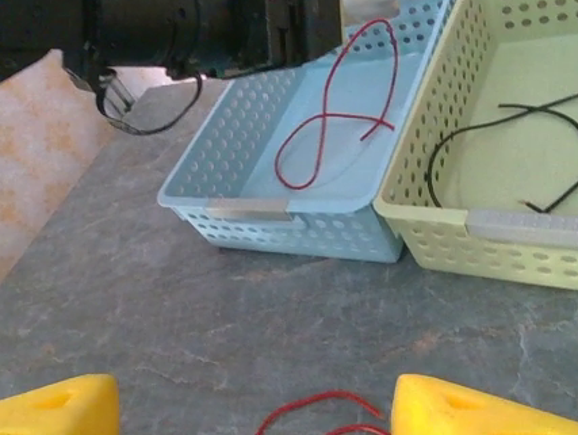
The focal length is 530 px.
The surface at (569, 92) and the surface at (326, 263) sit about 24cm from each other.
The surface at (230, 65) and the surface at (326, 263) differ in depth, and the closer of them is the surface at (230, 65).
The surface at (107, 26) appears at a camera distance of 28cm.
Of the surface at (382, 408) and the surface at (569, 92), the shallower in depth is the surface at (382, 408).
